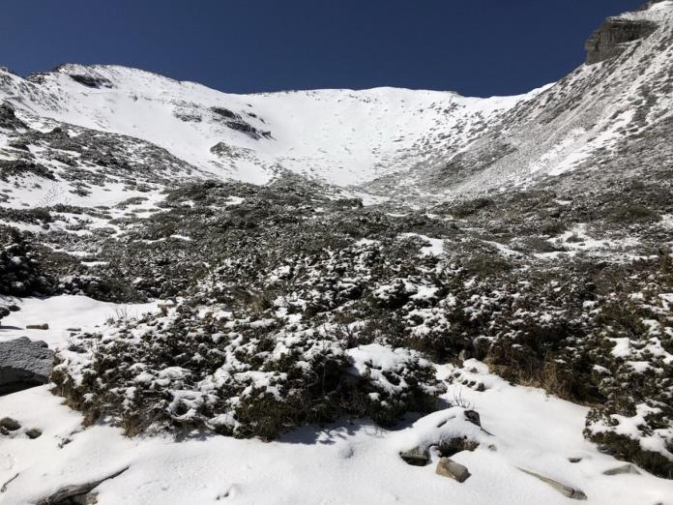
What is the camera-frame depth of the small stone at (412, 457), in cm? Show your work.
Edge pixels: (399, 456), (430, 456)
True span across the view ≈ 37.7 cm
Apparent span = 430 − 399 = 31 px
Focal length ≈ 420 px
Depth = focal length × true span ÷ apparent span = 420 × 37.7 ÷ 31 = 510.8 cm
